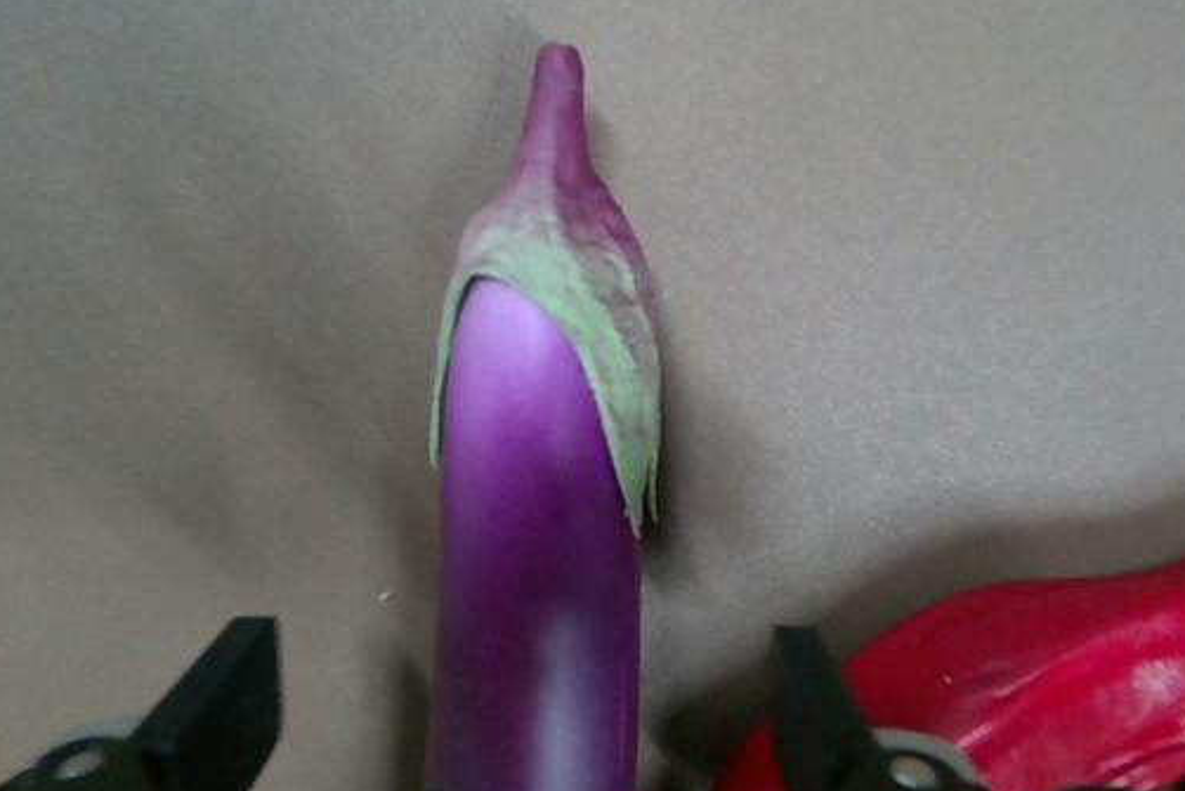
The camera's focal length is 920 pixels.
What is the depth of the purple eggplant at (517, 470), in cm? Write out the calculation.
Actual span ~ 3.4 cm
Endpoints: (443, 468), (653, 475)
Span in the image = sqrt((653 - 443)**2 + (475 - 468)**2) = 210 px
Depth = focal length * actual span / span in the image = 920 * 3.4 / 210 = 14.9 cm
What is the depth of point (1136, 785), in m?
0.157
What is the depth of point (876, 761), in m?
0.111
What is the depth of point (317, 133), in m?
0.168
